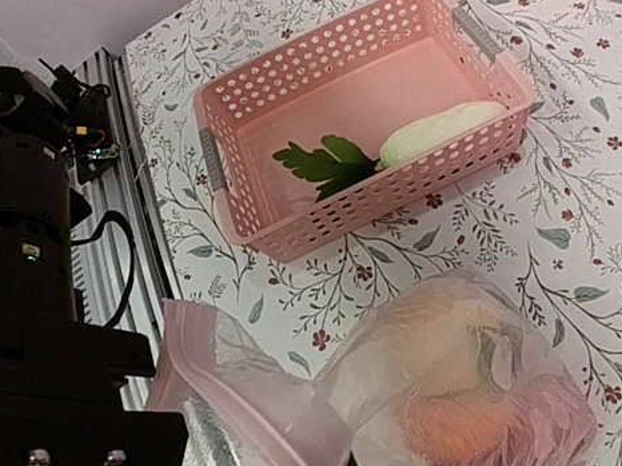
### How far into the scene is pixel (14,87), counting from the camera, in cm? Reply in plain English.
From the viewpoint of this photo, pixel (14,87) is 19.2 centimetres away.

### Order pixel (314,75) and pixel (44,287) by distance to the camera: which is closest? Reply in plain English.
In the comparison between pixel (314,75) and pixel (44,287), the closer to the camera is pixel (44,287).

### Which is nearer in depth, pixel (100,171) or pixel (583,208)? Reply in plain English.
In the depth comparison of pixel (100,171) and pixel (583,208), the closer one is pixel (583,208).

